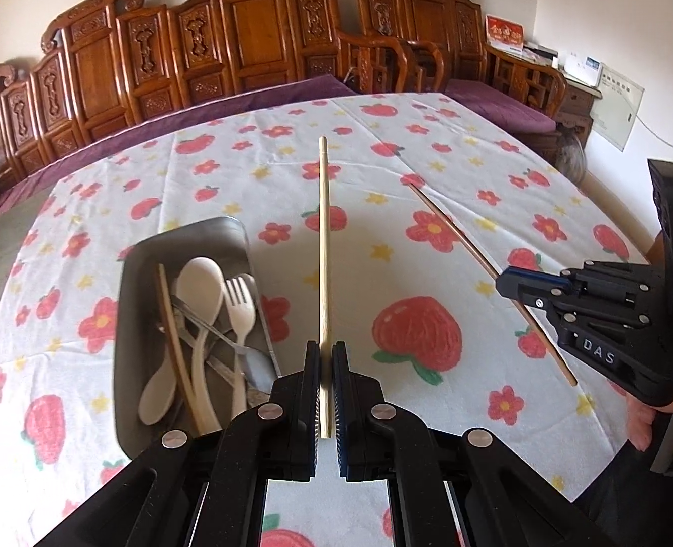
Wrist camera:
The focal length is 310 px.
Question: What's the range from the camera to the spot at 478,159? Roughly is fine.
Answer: Approximately 18 in.

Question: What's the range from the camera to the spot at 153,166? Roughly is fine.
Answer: Approximately 18 in.

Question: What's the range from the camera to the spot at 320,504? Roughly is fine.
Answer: Approximately 7 in.

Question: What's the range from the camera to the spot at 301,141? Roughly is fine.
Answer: Approximately 19 in.

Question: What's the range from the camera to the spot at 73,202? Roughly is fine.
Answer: Approximately 16 in.

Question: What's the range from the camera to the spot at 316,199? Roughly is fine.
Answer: Approximately 15 in.

